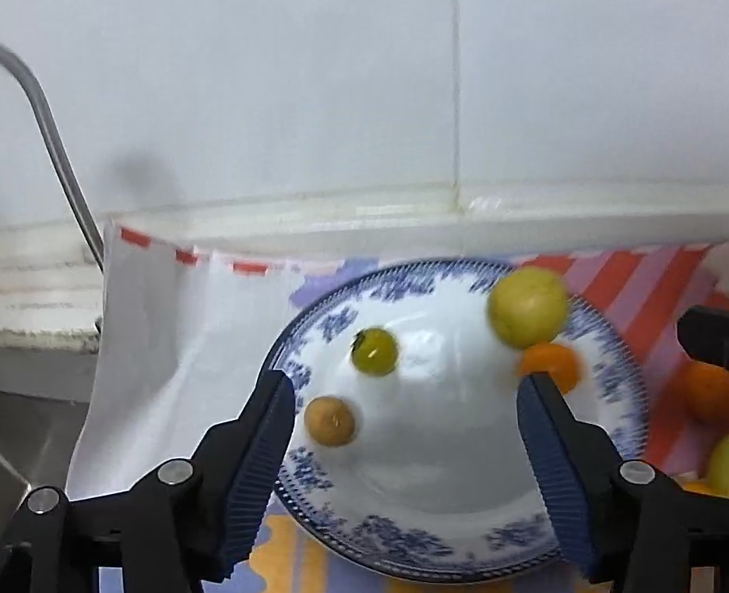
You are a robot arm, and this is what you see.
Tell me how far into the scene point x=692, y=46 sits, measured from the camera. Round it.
23 cm or so.

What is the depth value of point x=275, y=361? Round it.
It's about 28 cm away.

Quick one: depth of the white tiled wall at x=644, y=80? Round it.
26 cm from the camera.

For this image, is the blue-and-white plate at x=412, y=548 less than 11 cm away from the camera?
No

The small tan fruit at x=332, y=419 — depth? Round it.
The small tan fruit at x=332, y=419 sits about 24 cm away.

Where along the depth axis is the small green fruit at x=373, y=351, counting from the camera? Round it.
It's 27 cm away.

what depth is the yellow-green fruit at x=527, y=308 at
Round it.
Looks like 25 cm.

